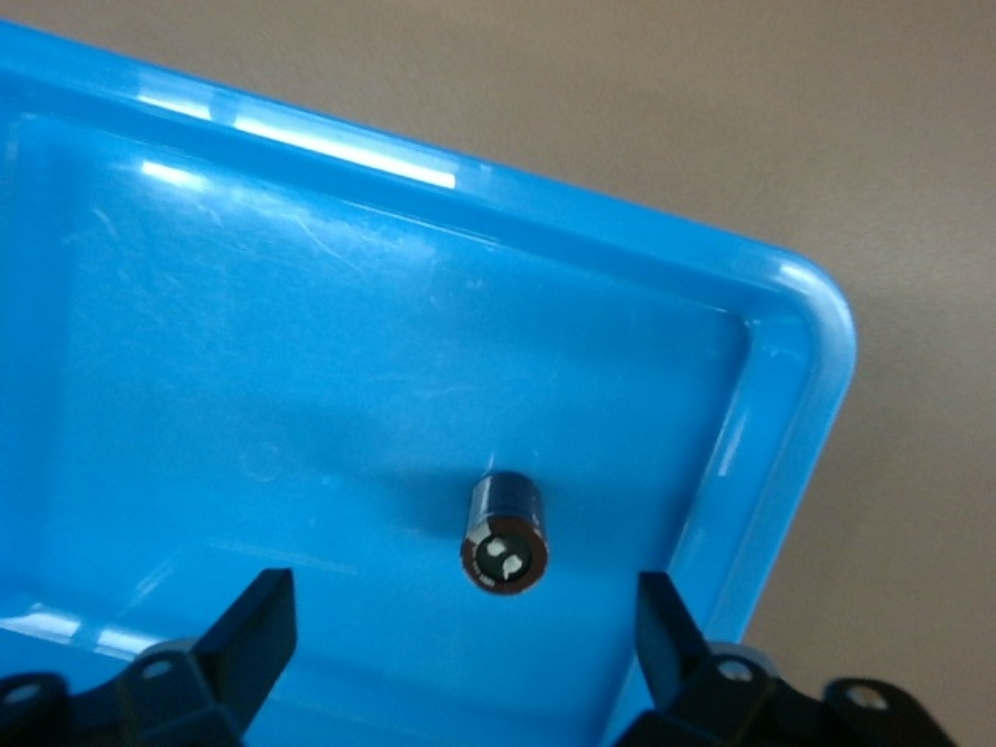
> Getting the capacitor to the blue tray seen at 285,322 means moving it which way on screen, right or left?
Left.
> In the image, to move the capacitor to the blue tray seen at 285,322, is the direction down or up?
Up.
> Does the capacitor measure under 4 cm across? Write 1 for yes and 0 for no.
1
